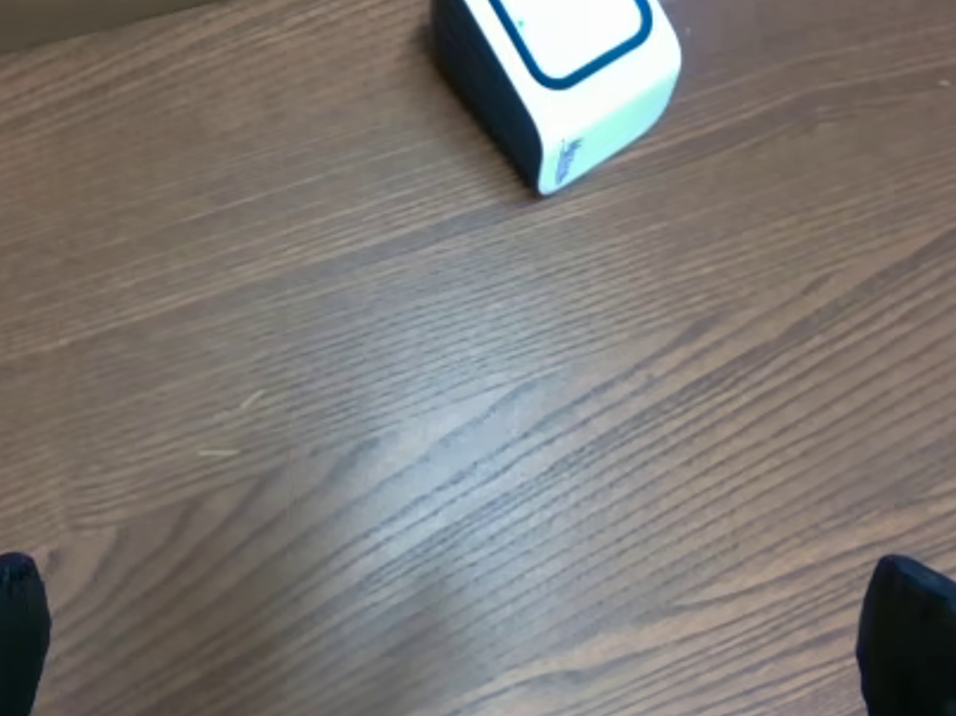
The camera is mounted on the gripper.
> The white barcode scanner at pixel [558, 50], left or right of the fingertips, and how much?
right 53 mm
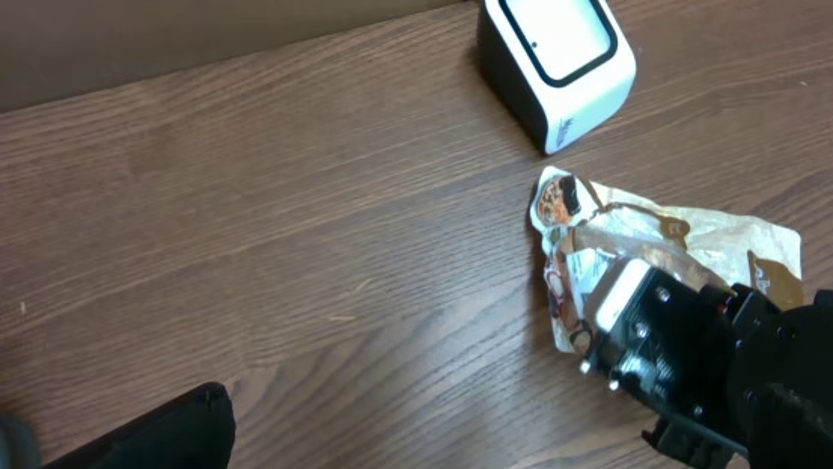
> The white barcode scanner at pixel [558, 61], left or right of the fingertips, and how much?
right 53 mm
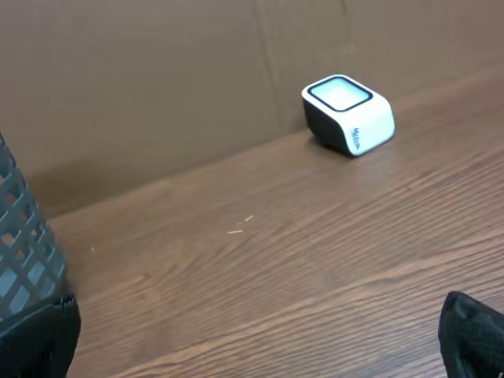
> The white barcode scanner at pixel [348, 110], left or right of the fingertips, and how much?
right 130 mm
